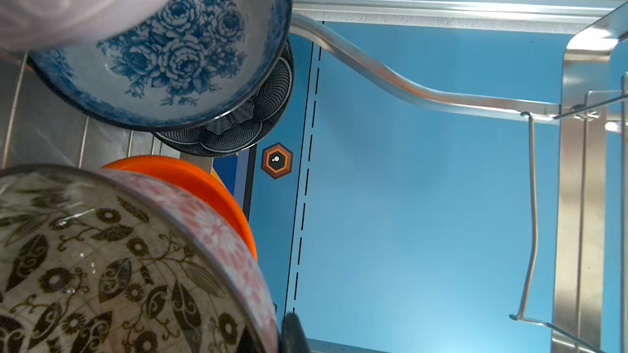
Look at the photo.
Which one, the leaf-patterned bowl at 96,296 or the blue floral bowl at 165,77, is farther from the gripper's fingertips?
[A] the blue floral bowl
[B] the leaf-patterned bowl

A

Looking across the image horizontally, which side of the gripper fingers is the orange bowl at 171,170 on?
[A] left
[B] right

A

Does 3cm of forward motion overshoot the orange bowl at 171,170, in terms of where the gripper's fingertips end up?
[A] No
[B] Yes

A

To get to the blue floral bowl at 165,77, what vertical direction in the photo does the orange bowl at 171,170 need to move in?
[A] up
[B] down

A

